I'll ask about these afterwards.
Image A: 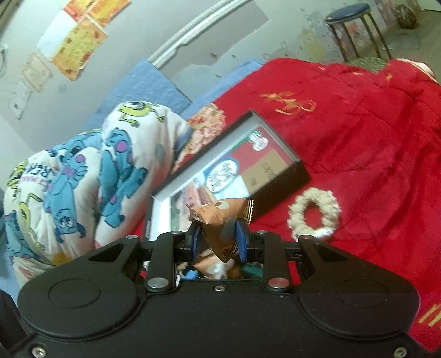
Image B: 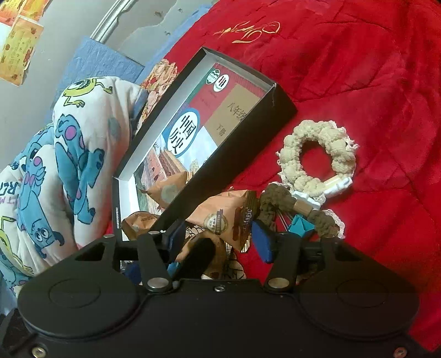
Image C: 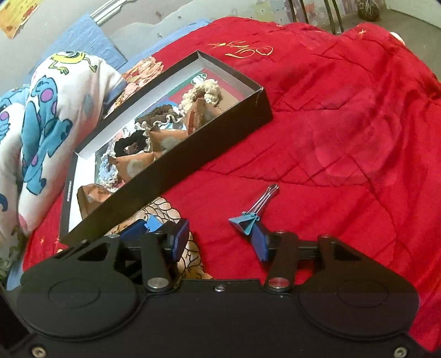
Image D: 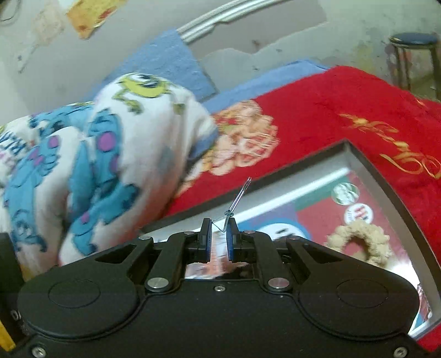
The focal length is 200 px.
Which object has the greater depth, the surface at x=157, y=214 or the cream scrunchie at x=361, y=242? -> The surface at x=157, y=214 is farther.
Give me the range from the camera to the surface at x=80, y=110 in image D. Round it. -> Close to 18 in.
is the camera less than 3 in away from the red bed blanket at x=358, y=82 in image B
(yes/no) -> no
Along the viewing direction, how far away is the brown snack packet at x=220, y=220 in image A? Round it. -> Its depth is about 5 in.
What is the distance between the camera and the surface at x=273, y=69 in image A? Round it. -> 24 in or so.
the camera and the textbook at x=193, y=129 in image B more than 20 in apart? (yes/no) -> no
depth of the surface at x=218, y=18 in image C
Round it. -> 37 in, roughly.
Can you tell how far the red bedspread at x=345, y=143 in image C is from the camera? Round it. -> Somewhere near 6 in.
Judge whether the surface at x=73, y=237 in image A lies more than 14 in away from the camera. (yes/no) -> yes
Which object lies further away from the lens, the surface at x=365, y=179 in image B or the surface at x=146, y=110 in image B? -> The surface at x=146, y=110 in image B is more distant.
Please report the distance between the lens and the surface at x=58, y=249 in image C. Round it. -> I'd say 10 in.
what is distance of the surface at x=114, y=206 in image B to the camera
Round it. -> Roughly 14 in.
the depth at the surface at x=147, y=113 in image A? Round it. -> Depth: 23 in.
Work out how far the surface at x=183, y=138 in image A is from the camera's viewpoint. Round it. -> Depth: 26 in.
